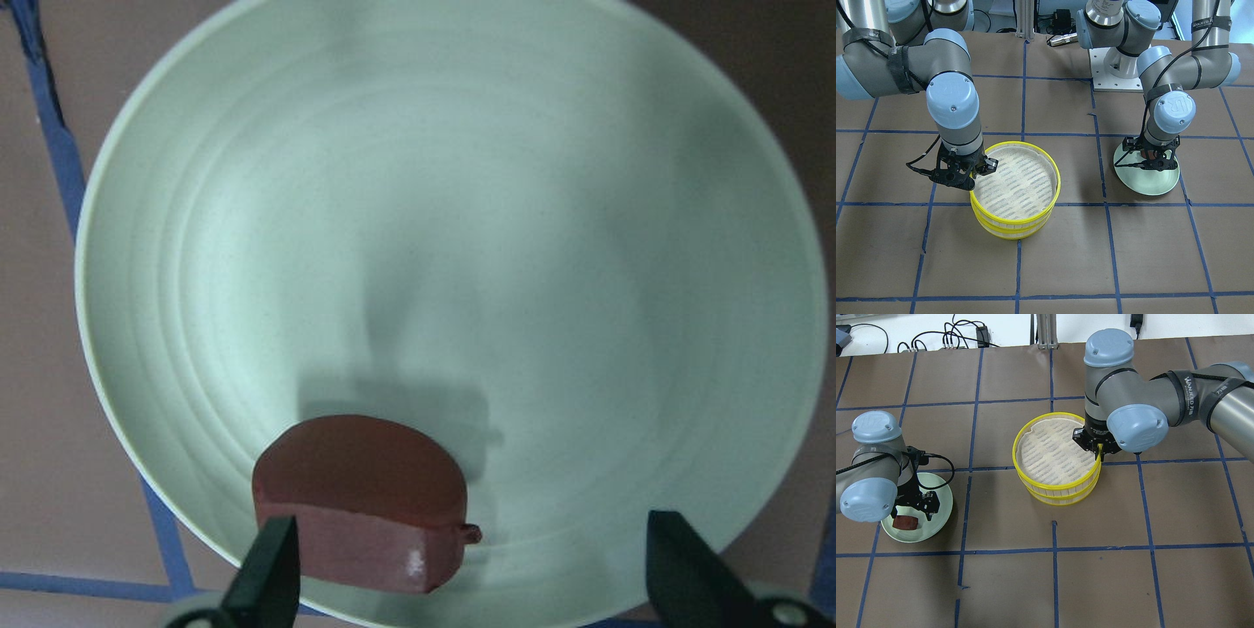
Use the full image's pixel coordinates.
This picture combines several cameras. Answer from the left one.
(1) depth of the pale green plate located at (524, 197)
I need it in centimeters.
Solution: 15.6 cm
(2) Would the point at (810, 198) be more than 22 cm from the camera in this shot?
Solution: no
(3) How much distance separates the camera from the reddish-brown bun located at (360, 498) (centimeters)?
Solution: 15.8 cm
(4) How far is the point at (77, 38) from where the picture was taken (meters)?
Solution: 0.161 m
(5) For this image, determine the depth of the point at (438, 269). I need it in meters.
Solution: 0.168 m
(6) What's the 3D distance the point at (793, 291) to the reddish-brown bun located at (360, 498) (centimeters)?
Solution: 11.9 cm
